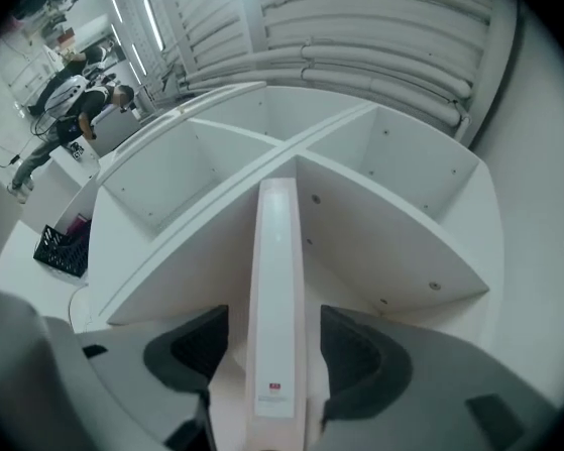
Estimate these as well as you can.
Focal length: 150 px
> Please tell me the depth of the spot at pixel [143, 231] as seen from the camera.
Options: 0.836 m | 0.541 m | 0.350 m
0.350 m
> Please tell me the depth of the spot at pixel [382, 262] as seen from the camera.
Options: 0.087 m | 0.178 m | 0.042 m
0.178 m
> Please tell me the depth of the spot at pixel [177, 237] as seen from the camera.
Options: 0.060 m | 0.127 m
0.127 m
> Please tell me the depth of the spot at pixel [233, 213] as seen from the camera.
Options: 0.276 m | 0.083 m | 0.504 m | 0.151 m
0.151 m
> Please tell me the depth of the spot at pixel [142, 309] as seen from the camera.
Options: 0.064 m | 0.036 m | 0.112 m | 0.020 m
0.112 m
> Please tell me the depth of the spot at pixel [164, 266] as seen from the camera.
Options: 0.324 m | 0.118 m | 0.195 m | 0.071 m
0.118 m
